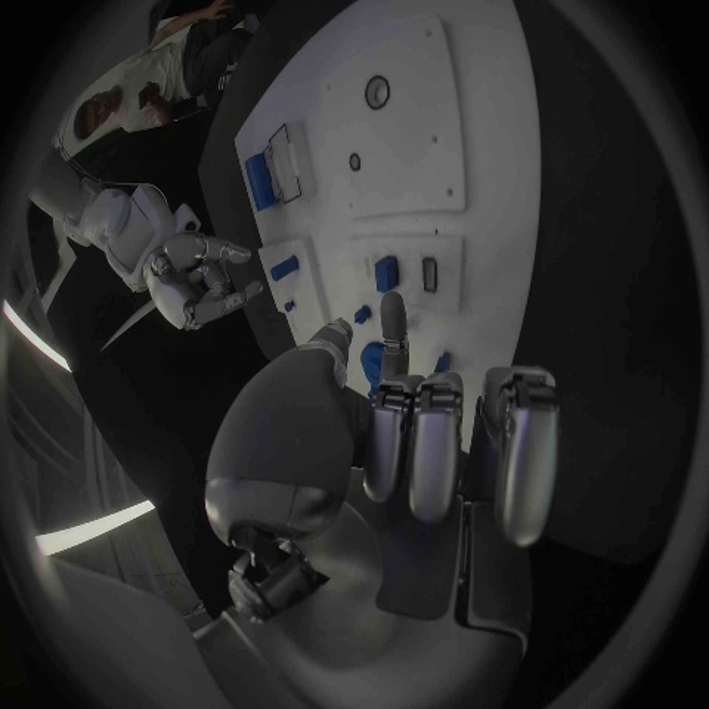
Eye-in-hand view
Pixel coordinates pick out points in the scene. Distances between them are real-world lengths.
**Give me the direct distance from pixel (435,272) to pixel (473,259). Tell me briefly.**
That's roughly 0.032 m.

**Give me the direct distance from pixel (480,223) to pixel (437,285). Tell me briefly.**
That's roughly 0.052 m.

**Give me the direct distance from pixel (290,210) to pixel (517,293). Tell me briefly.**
That's roughly 0.265 m.

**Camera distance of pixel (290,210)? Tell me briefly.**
Its depth is about 0.233 m.

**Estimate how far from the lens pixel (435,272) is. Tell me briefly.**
0.148 m, roughly.

